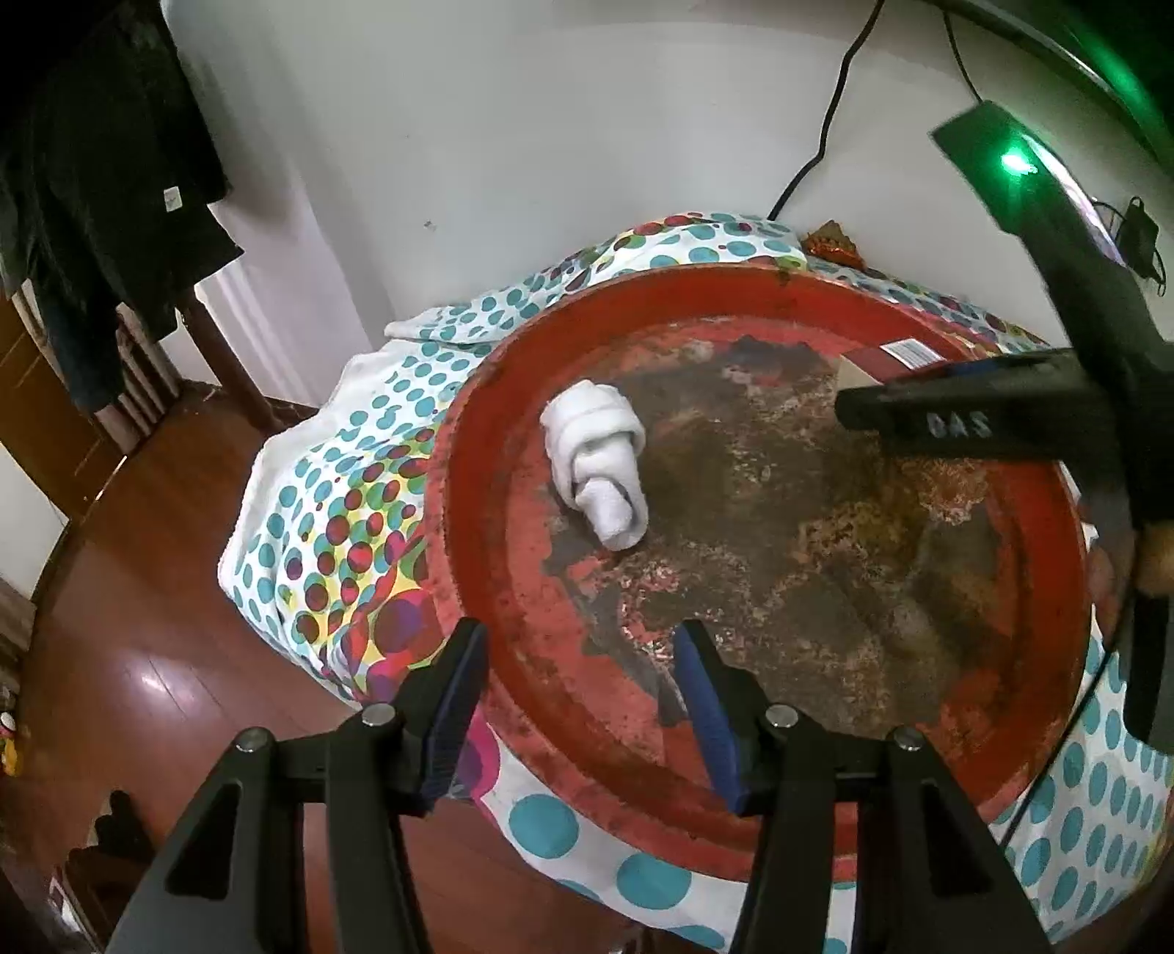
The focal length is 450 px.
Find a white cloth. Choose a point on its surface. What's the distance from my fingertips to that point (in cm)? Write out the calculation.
Where the fingertips would meet: pixel (578, 623), depth ≈ 13.1 cm
White cloth: pixel (593, 425), depth ≈ 16.6 cm
Forward = object depth - fingertip depth = 16.6 - 13.1 = 3.5 cm
Right of the fingertips ≈ 0.5 cm
Down from the fingertips ≈ -6.5 cm
Distance = √(forward² + right² + down²) = √(3.5² + 0.5² + (-6.5)²) = 7.4 cm
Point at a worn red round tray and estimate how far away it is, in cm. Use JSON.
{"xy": [723, 356], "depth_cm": 25.5}
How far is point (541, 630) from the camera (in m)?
0.167
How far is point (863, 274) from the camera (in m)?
0.323
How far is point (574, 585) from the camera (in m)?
0.178
